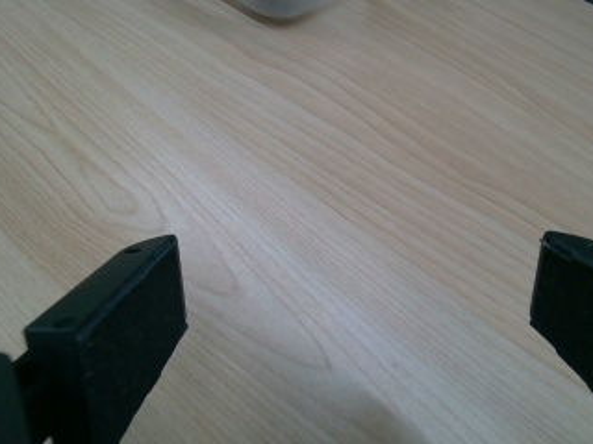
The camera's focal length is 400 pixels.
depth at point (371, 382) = 128 mm
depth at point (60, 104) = 181 mm
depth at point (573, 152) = 226 mm
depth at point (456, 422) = 125 mm
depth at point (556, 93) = 266 mm
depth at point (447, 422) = 124 mm
